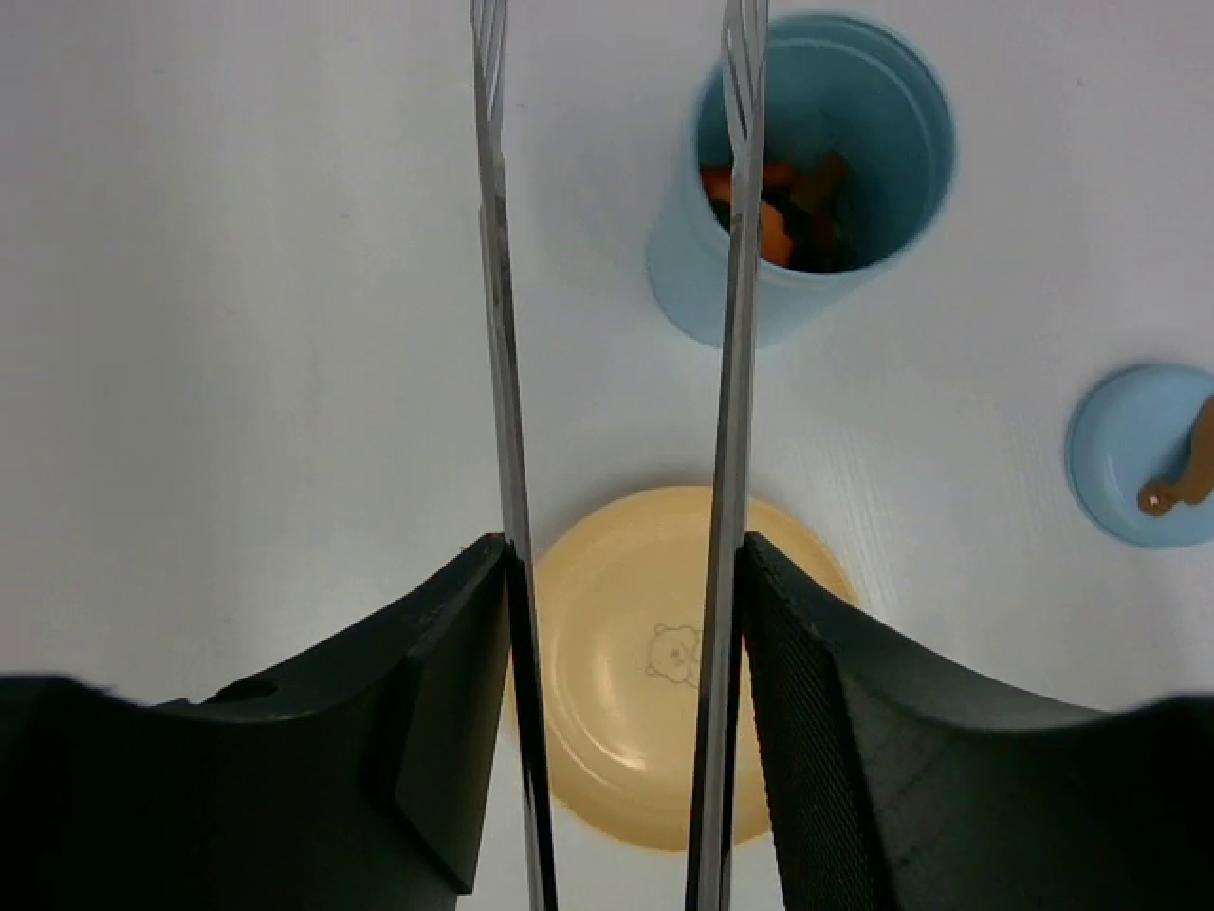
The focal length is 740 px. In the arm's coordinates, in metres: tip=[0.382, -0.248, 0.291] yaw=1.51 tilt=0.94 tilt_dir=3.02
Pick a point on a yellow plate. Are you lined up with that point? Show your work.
Yellow plate: pixel (621, 579)
Going straight down, the gripper lands at: (590, 524)
Error right in the image ≈ 0.018 m
Error up in the image ≈ -0.031 m
Image right, in the arm's axes = (cos(yaw), sin(yaw)) = (cos(1.51), sin(1.51)) = (0.061, 0.998)
Image up, in the arm's axes = (-sin(yaw), cos(yaw)) = (-0.998, 0.061)
Move = error right * image right + error up * image up = 0.018 * (0.061, 0.998) + (-0.031) * (-0.998, 0.061) = (0.032, 0.016) m
Goal = tip + move = (0.382, -0.248) + (0.032, 0.016) = (0.414, -0.232) m
Distance to move = sqrt(0.032^2 + 0.016^2) = 0.036 m
Lined up (within 0.02 m)? 0.036 >= 0.02, so no
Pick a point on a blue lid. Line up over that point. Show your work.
Blue lid: pixel (1127, 441)
Going straight down, the gripper lands at: (590, 524)
Error right in the image ≈ 0.307 m
Error up in the image ≈ 0.046 m
Image right, in the arm's axes = (cos(yaw), sin(yaw)) = (cos(1.51), sin(1.51)) = (0.061, 0.998)
Image up, in the arm's axes = (-sin(yaw), cos(yaw)) = (-0.998, 0.061)
Move = error right * image right + error up * image up = 0.307 * (0.061, 0.998) + 0.046 * (-0.998, 0.061) = (-0.027, 0.309) m
Goal = tip + move = (0.382, -0.248) + (-0.027, 0.309) = (0.355, 0.061) m
Distance to move = sqrt((-0.027)^2 + 0.309^2) = 0.310 m
Lined up before moving (within 0.02 m)? 0.310 >= 0.02, so no
